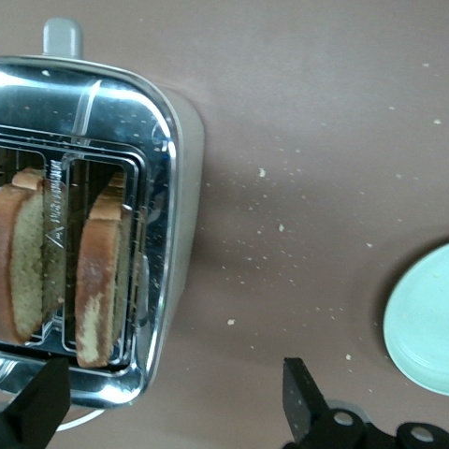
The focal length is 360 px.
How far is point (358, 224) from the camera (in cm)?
39.8
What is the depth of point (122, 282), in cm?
23.4
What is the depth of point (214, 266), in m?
0.43
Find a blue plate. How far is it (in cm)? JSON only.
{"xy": [441, 308], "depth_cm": 41.0}
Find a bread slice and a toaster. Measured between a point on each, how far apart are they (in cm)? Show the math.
Bread slice: pixel (8, 266), depth ≈ 19.7 cm
Toaster: pixel (61, 114), depth ≈ 21.1 cm
Gap across the image ≈ 9.0 cm
Depth gap = 21.1 - 19.7 = 1.4 cm
Total distance = √(gap across the image² + depth gap²) = √(9.0² + 1.4²) = 9.1 cm
